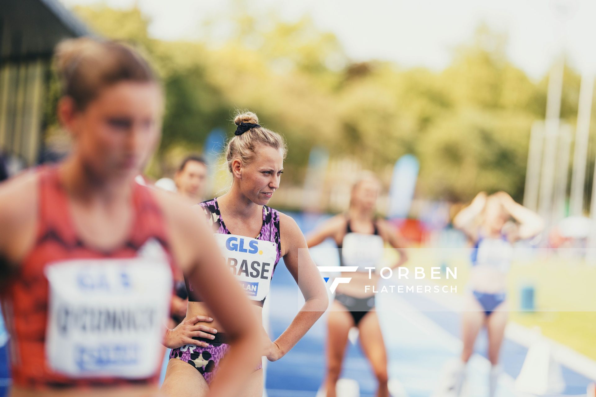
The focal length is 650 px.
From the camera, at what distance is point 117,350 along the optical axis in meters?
1.43

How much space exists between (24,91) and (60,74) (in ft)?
84.6

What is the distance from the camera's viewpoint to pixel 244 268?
3367mm

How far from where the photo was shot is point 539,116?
54.2 m

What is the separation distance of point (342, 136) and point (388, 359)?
138 ft

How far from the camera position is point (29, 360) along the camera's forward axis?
135 cm

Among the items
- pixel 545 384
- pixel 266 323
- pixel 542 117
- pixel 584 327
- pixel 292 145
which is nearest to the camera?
pixel 266 323

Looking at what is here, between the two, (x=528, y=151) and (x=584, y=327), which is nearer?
(x=584, y=327)

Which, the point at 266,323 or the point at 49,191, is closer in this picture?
the point at 49,191

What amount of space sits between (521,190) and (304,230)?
26292 millimetres

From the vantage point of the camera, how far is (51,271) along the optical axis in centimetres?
134

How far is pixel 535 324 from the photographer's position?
1226 cm

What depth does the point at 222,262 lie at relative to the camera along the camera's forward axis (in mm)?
1593

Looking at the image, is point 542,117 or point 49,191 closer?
point 49,191

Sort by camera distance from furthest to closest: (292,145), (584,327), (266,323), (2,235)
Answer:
1. (292,145)
2. (584,327)
3. (266,323)
4. (2,235)

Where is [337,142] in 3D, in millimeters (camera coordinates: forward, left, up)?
(49562, -3006, 4289)

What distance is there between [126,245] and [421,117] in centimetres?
5558

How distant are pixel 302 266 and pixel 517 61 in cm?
5568

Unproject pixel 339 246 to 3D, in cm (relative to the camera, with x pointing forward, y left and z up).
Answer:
(661, -43, -49)

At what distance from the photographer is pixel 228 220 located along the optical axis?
341 cm

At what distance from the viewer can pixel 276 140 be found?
3518mm

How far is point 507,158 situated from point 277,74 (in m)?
19.0

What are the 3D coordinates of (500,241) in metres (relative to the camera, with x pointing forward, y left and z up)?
(7.36, -2.31, -0.49)
